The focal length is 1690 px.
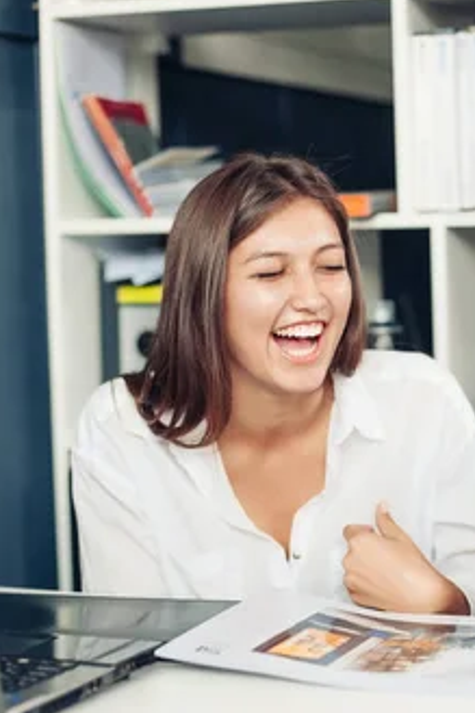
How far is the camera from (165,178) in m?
2.90

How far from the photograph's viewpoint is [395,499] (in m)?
2.15

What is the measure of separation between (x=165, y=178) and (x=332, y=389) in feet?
2.67

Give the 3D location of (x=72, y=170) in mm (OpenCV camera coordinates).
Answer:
(-280, -317, 2887)

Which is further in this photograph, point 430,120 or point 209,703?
point 430,120

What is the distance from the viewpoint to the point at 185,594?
210 cm

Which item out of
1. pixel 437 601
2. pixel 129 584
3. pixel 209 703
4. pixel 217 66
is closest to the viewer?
pixel 209 703

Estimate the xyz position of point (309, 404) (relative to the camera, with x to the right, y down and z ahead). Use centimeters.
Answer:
(9, 6, 218)

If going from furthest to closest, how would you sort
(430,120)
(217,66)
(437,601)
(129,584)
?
(217,66) → (430,120) → (129,584) → (437,601)

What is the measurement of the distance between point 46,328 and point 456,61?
85 cm

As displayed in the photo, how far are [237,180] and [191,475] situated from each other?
1.25ft

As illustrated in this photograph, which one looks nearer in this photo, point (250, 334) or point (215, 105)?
point (250, 334)

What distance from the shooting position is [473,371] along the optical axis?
110 inches

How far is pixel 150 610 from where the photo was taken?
5.19 ft

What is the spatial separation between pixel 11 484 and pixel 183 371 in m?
0.81

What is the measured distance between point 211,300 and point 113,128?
2.76 ft

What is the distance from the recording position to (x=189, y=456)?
2.14 metres

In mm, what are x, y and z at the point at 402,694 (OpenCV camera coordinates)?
(125, 258, 1276)

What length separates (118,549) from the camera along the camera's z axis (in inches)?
81.9

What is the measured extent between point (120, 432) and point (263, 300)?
249mm

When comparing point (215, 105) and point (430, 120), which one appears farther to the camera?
point (215, 105)

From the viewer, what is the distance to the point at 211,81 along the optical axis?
3.32m

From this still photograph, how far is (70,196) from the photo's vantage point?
2886 mm
